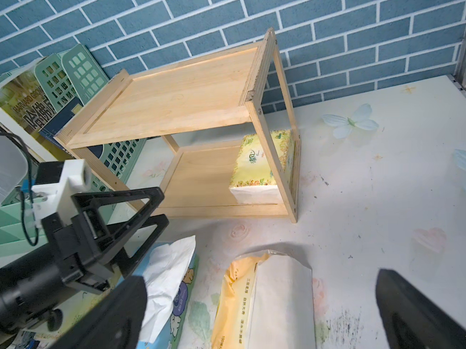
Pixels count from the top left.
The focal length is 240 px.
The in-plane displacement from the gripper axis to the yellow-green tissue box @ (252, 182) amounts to 7 mm to the left and 137 mm down.
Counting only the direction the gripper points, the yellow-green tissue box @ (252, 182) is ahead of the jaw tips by 260 mm.
